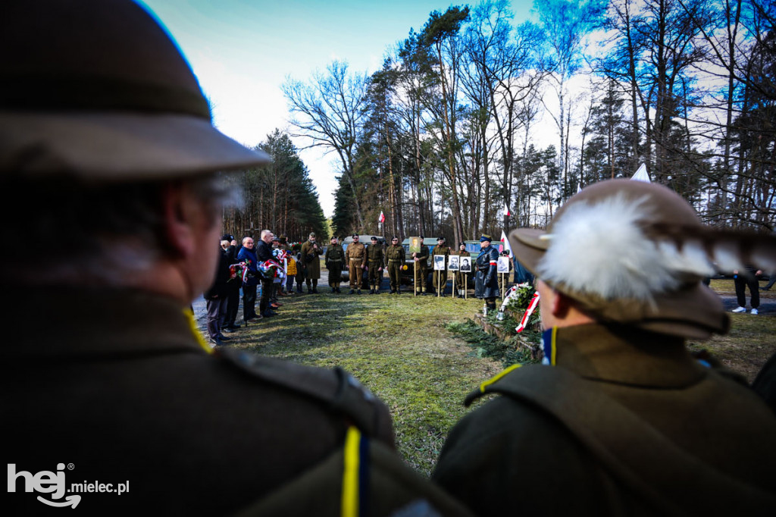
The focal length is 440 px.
Taking its longest dimension, the brown wide-brim hat at pixel (655, 227) measures about 32 cm.
Of the two, the white feather plume and the military uniform collar at pixel (98, 324), the one nearest the camera is the military uniform collar.
The straight-line distance between the green military coat at pixel (186, 416) and the military uniform collar at pixel (98, 324) is 11 cm.
